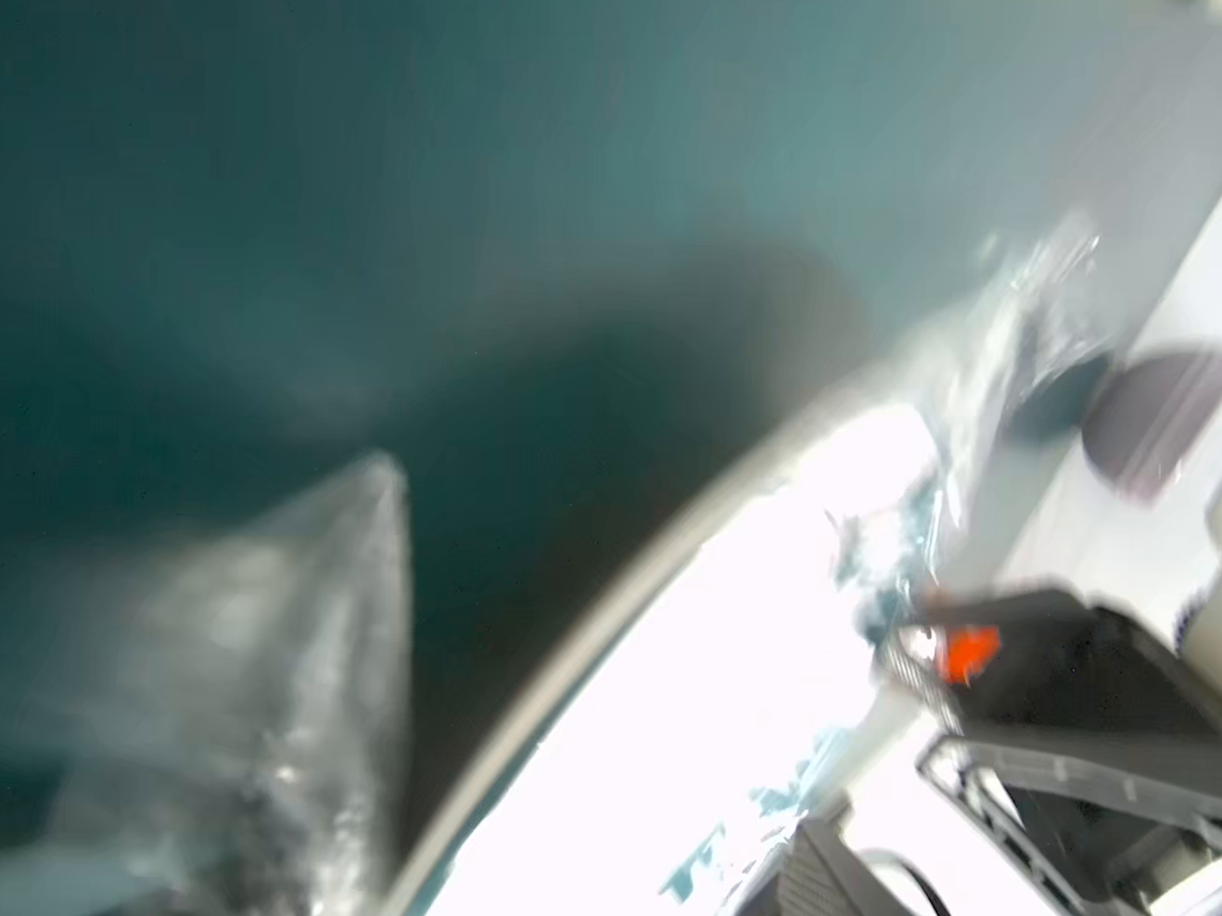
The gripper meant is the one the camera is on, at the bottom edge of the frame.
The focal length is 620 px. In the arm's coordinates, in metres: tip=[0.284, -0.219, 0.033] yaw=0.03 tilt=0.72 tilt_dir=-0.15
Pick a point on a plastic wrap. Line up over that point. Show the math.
Plastic wrap: at (259, 838)
Going straight down, the gripper lands at: (469, 756)
Offset right in the image ~ -0.033 m
Offset up in the image ~ 0.014 m, after correcting for the viewing angle (in raw pixels, the point is below the landing spot)
Image right, in the arm's axes = (cos(yaw), sin(yaw)) = (cos(0.03), sin(0.03)) = (1.000, 0.030)
Image up, in the arm's axes = (-sin(yaw), cos(yaw)) = (-0.030, 1.000)
Move = offset right * image right + offset up * image up = -0.033 * (1.000, 0.030) + 0.014 * (-0.030, 1.000) = (-0.033, 0.013) m
Goal = tip + move = (0.284, -0.219) + (-0.033, 0.013) = (0.251, -0.206) m
Distance to move = sqrt((-0.033)**2 + 0.013**2) = 0.035 m
Lined up already (within 0.02 m)? 0.035 >= 0.02, so no
